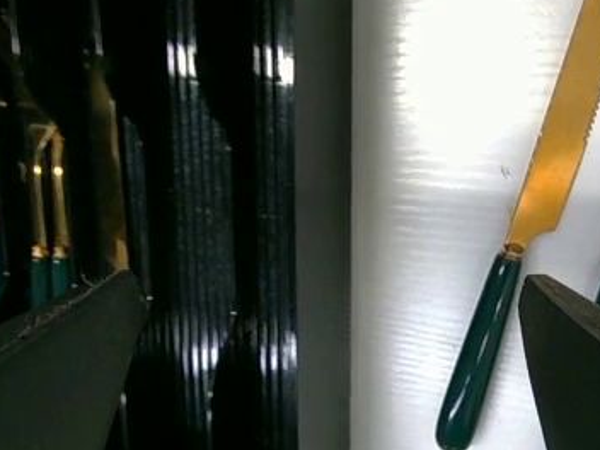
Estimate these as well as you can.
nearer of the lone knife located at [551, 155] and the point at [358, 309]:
The lone knife located at [551, 155]
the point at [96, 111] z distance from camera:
30.0 centimeters
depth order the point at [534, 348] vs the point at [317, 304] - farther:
The point at [317, 304]
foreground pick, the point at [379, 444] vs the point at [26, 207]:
The point at [379, 444]
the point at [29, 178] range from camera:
32.6 centimeters
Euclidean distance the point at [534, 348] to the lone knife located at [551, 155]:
10.5 centimeters
